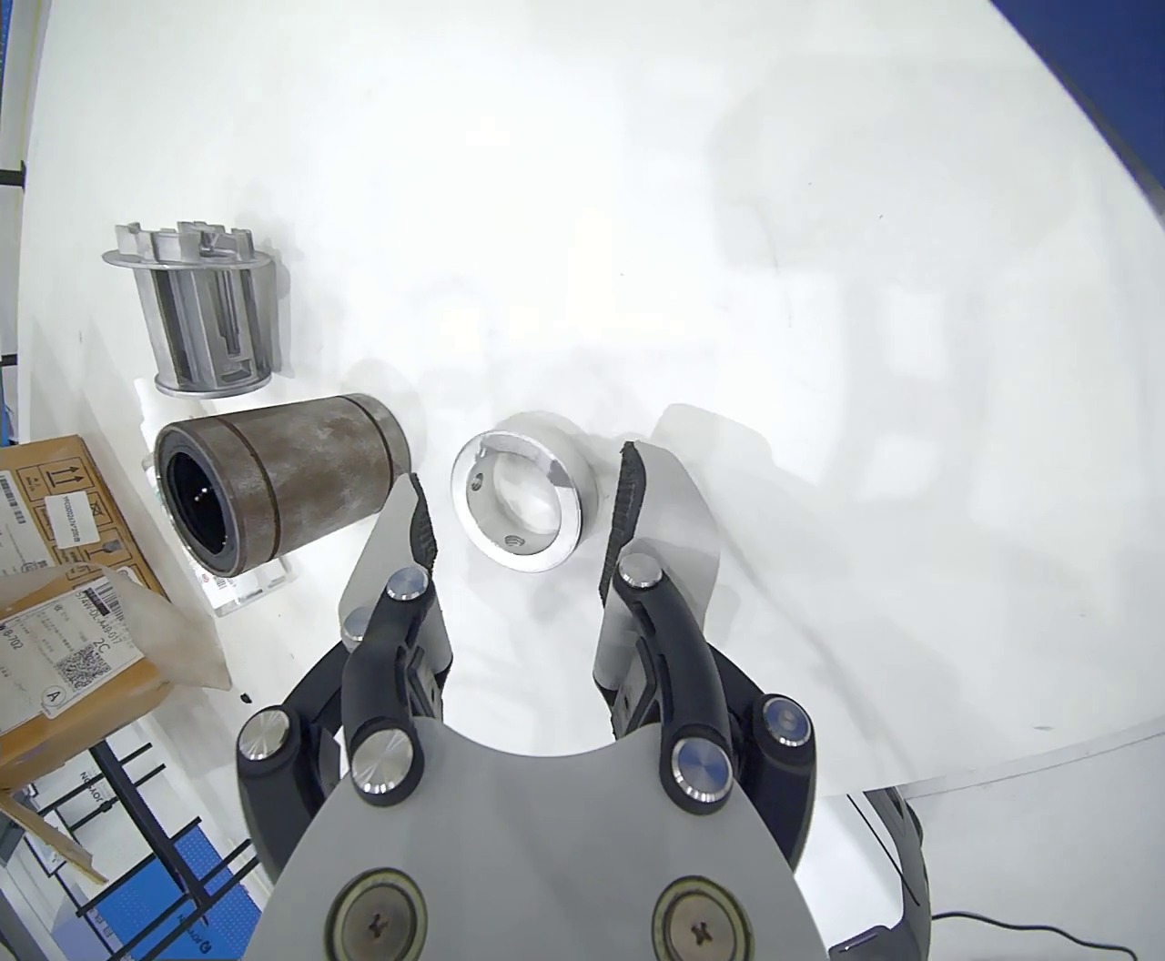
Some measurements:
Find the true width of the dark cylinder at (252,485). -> about 4.7 centimetres
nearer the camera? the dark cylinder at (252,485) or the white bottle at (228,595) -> the dark cylinder
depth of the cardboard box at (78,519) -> about 34.6 centimetres
